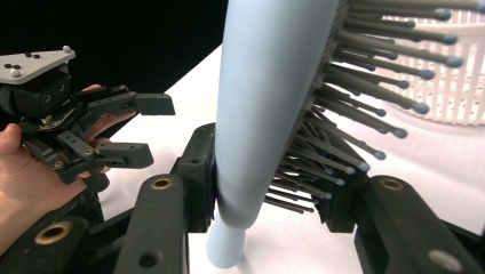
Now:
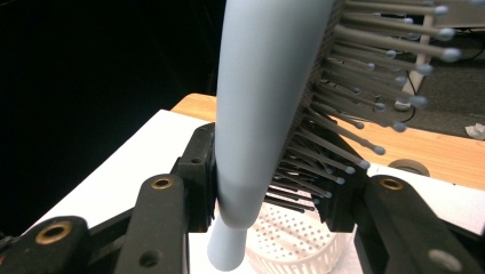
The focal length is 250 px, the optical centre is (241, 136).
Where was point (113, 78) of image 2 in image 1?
[201, 13]
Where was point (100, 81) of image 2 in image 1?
[189, 16]
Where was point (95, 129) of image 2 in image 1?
[184, 64]
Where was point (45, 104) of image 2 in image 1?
[144, 35]
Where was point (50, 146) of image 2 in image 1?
[147, 76]
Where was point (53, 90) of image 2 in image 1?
[150, 22]
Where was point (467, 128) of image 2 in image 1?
out of view
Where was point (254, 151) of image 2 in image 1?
moved
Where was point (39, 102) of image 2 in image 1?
[139, 32]
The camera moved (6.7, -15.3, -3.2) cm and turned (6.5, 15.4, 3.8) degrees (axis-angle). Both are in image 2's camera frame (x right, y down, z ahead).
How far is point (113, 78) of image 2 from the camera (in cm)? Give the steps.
In image 1: (201, 13)
Lens distortion: small
Without the rotation = (201, 13) rotated by (-6.5, -15.4, -3.8) degrees = (123, 43)
Parallax in y = 43 - 78 = -35 px
Pixels from centre = 43 - 136 = -93 px
Depth = (focal length · move down - pixels from centre · move ahead) / parallax = (250 · (-15.3) - (-93) · (-3.2)) / (-35) = (-3825 - 297.6) / (-35) = -4122.6 / (-35) = 117.8 cm
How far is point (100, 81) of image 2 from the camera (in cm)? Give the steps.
In image 1: (189, 16)
Lens distortion: small
Without the rotation = (189, 16) rotated by (-6.5, -15.4, -3.8) degrees = (110, 45)
Parallax in y = 45 - 81 = -36 px
Pixels from centre = 45 - 136 = -91 px
Depth = (focal length · move down - pixels from centre · move ahead) / parallax = (250 · (-15.3) - (-91) · (-3.2)) / (-36) = (-3825 - 291.2) / (-36) = -4116.2 / (-36) = 114.3 cm
